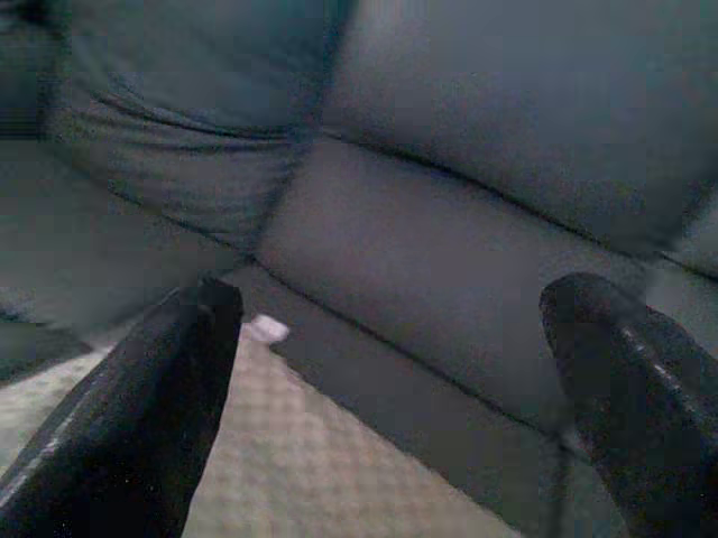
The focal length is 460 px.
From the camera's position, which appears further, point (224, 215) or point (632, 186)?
point (224, 215)

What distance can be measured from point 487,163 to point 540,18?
181mm

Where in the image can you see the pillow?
(196, 67)

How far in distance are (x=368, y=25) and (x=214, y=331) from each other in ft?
2.208

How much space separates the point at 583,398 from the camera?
85 mm

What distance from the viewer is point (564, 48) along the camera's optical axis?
1.769 feet

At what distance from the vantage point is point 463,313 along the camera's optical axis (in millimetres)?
615

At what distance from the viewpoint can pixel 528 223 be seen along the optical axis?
60.3cm

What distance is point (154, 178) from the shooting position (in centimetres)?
77.8

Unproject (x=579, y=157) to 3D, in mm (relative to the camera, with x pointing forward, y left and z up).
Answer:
(559, -274, 132)

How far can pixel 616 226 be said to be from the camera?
568 millimetres

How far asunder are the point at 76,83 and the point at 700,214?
99.6cm

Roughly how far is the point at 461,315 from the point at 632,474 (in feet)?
1.820

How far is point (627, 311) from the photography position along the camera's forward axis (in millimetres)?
78

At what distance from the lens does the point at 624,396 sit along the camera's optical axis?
7.2 cm

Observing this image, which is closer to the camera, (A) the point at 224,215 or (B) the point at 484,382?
(B) the point at 484,382

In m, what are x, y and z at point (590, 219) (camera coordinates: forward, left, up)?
(0.578, -0.298, 0.057)

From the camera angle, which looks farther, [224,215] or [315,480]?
[224,215]
